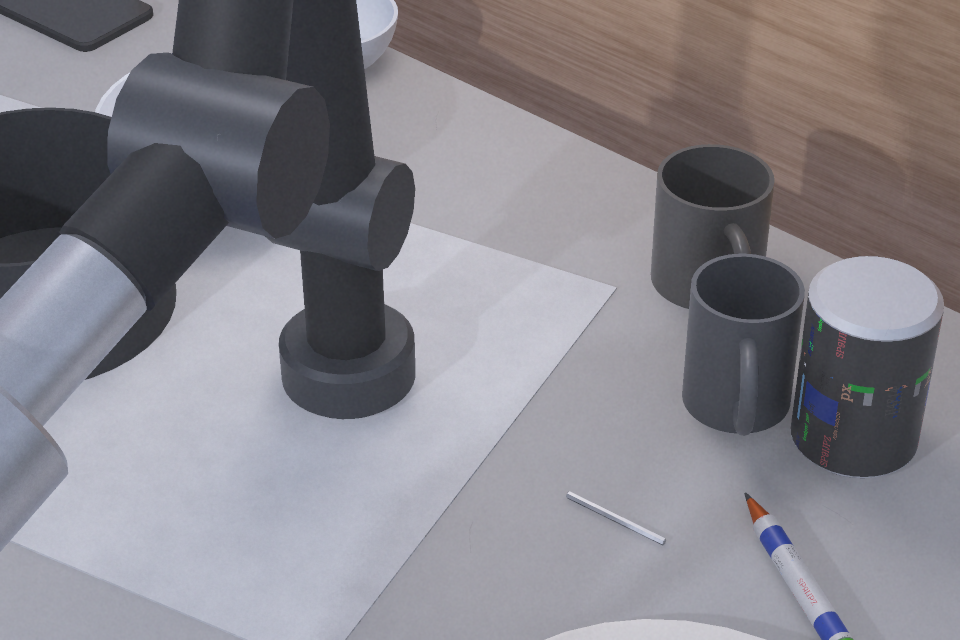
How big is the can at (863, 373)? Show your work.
Real size ≈ 12.6 cm
Opposite edges: (846, 476), (883, 258)
Size in pixels = √((883 − 846)² + (476 − 258)²) = 221 px
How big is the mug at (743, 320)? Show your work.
Real size ≈ 10.6 cm
Opposite edges: (729, 432), (752, 254)
Size in pixels = √((752 − 729)² + (432 − 254)²) = 179 px
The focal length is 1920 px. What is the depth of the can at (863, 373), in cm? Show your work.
Depth = focal length × real size ÷ size in pixels = 1920 × 12.6 ÷ 221 = 109.5 cm
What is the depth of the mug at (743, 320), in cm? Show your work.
Depth = focal length × real size ÷ size in pixels = 1920 × 10.6 ÷ 179 = 113.7 cm
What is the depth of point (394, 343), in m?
1.14
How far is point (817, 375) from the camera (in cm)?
106.9
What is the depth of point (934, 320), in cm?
104.2
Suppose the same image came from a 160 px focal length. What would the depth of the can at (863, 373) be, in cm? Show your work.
Depth = focal length × real size ÷ size in pixels = 160 × 12.6 ÷ 221 = 9.1 cm
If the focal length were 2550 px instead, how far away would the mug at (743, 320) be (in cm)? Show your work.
Depth = focal length × real size ÷ size in pixels = 2550 × 10.6 ÷ 179 = 151.0 cm
